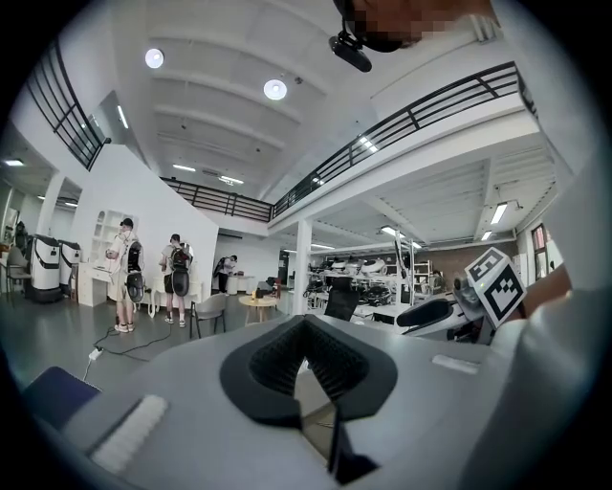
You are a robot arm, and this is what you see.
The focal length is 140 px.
> Tell me how far it is between the spot at pixel x=203, y=280 and the spot at pixel x=207, y=326. Answer in feet. Digits only.
3.3
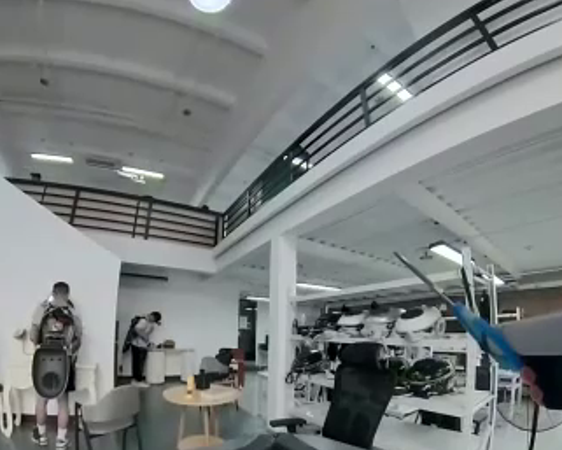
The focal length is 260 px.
> Tell me how far it is between the spot at pixel x=520, y=258 and the spot at pixel x=284, y=153. Answer in feet. Digits only.
15.9
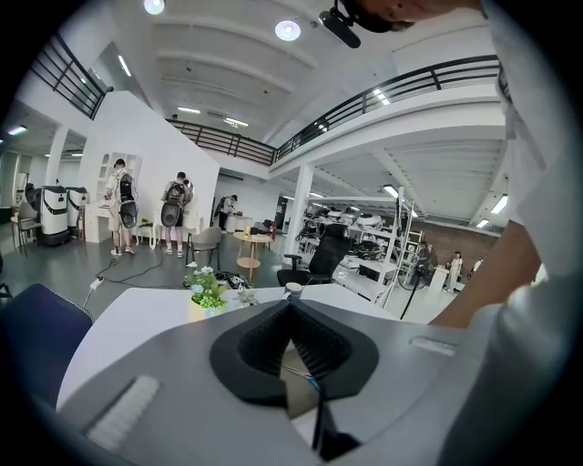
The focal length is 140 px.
> Tell me how far it is between the spot at pixel x=319, y=258 and the spot at pixel x=397, y=144. Answer in feet. Digits only.
6.1
